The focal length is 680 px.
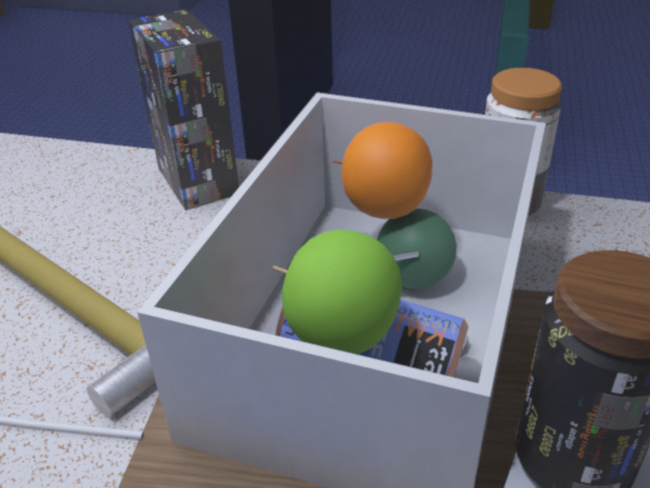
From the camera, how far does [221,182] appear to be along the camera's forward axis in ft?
2.249

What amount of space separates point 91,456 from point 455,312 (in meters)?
0.291

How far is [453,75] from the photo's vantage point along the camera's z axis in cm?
235.8

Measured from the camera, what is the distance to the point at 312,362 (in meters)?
0.365

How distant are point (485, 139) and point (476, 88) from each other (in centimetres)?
178.5

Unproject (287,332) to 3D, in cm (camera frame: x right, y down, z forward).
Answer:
(-2.5, 5.9, 45.7)

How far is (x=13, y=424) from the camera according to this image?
0.477 metres

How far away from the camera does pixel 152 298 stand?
1.313ft

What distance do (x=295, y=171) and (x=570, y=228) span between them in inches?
10.64

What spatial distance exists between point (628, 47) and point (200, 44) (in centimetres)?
235.3

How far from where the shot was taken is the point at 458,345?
0.436 metres

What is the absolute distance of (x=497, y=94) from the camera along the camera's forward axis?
23.41 inches

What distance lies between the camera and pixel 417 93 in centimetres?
225.7

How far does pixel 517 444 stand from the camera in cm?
36.9

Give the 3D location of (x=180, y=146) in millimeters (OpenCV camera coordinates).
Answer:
(-136, -91, 642)

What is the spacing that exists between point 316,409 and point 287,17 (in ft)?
4.916

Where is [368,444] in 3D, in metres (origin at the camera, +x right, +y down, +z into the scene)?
(0.025, 0.115, 0.392)

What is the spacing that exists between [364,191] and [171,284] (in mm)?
173
